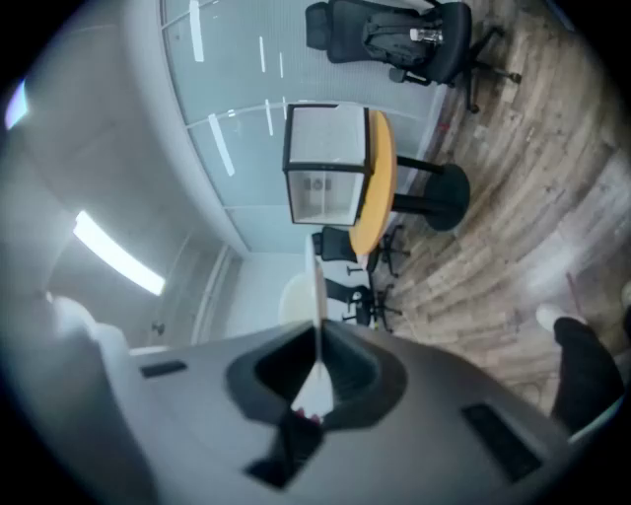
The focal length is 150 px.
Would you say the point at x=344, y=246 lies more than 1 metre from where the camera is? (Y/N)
Y
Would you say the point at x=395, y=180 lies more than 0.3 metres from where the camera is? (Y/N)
Y
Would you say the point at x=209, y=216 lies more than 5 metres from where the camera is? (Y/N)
N
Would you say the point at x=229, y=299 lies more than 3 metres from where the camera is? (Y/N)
N
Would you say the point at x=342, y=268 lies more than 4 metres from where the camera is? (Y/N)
N
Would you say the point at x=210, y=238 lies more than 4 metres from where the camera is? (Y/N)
N
